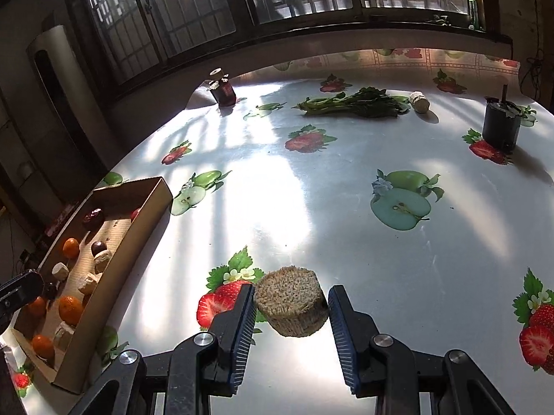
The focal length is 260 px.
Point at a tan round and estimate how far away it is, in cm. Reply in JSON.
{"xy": [291, 306], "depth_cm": 10.5}
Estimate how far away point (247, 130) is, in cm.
43.6
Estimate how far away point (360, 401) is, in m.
0.128
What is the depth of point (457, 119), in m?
0.323
